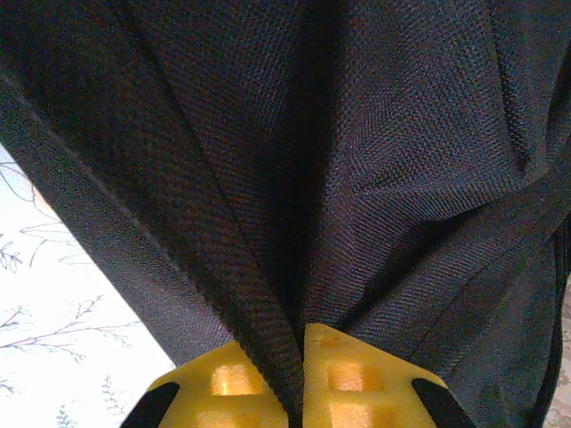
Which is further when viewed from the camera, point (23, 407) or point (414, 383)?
point (23, 407)

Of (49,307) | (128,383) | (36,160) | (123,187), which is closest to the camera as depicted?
(123,187)

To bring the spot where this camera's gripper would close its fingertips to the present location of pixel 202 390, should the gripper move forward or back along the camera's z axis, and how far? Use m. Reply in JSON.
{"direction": "back", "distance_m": 0.031}

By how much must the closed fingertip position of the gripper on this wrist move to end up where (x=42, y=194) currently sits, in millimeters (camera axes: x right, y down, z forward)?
(-92, -42, 32)

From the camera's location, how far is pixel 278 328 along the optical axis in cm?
7.6

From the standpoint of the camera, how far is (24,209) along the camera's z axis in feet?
0.412

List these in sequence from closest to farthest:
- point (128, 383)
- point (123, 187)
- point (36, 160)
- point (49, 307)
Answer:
point (123, 187)
point (36, 160)
point (49, 307)
point (128, 383)

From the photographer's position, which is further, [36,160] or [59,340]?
[59,340]

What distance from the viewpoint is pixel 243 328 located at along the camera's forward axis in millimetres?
66

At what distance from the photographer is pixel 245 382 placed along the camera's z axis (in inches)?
2.87

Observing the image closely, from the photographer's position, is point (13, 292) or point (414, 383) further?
point (13, 292)

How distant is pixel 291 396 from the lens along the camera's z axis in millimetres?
65

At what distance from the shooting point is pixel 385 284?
13.9cm

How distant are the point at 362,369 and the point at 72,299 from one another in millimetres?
127

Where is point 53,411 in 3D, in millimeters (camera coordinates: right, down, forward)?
(-101, 84, 147)

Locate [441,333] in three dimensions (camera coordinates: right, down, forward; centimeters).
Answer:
(6.2, 4.9, 14.1)

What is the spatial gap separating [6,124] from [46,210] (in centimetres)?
3.4

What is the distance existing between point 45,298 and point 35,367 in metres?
0.030

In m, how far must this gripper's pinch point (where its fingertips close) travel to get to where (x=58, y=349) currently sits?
0.112

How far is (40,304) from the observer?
0.445ft

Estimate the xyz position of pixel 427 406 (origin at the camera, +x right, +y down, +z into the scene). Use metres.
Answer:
(0.023, 0.031, 0.056)

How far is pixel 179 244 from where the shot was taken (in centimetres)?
6.2

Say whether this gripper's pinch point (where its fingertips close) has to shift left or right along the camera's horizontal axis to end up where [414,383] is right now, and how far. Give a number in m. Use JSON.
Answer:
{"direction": "right", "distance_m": 0.021}

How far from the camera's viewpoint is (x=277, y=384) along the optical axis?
64 mm

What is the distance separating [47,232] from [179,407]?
4.26 inches

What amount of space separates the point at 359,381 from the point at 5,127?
0.426 feet

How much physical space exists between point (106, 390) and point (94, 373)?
12mm
